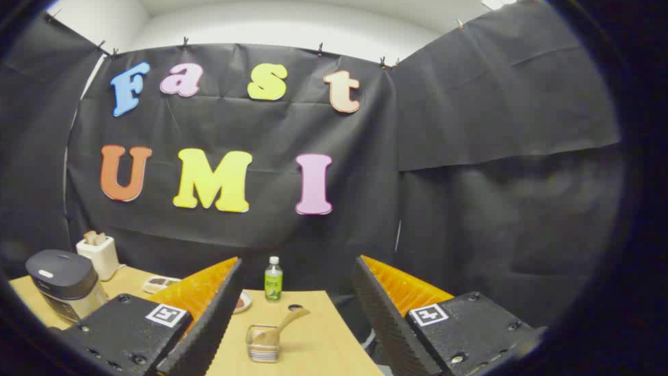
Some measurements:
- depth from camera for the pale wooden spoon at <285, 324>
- 399 mm
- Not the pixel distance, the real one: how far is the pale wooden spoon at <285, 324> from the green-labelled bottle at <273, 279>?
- 291 mm
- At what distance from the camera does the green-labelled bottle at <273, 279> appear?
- 671 mm
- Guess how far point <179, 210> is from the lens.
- 781 mm
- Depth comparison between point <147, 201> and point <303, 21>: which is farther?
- point <303, 21>
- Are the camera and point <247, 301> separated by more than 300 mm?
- yes
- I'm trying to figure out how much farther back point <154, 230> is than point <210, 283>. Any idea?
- 621 mm
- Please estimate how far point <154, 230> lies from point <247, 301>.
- 560 mm
